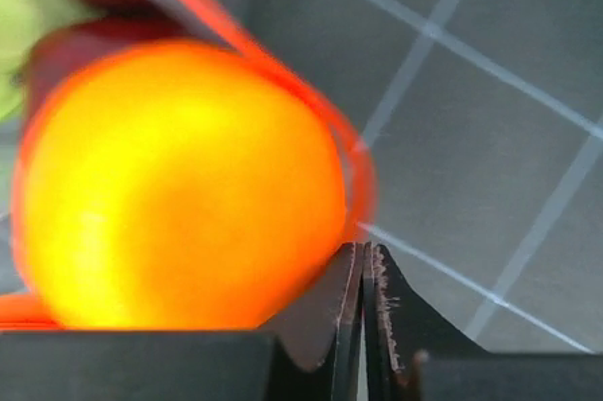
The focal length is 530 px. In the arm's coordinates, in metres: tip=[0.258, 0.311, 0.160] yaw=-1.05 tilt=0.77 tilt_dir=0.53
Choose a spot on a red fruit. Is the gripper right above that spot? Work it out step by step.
Red fruit: pixel (65, 51)
Spot straight below the gripper: (368, 193)
Error right in the picture: about -0.093 m
Error up in the picture: about 0.058 m
Picture right, in the arm's axes = (cos(yaw), sin(yaw)) = (cos(-1.05), sin(-1.05)) = (0.498, -0.867)
Picture up, in the arm's axes = (-sin(yaw), cos(yaw)) = (0.867, 0.498)
Move = error right * picture right + error up * picture up = -0.093 * (0.498, -0.867) + 0.058 * (0.867, 0.498) = (0.004, 0.110) m
New position = tip + move = (0.258, 0.311) + (0.004, 0.110) = (0.262, 0.421) m
Distance to move = sqrt(0.004^2 + 0.110^2) = 0.110 m
Lined up (within 0.02 m)? 0.110 >= 0.02, so no
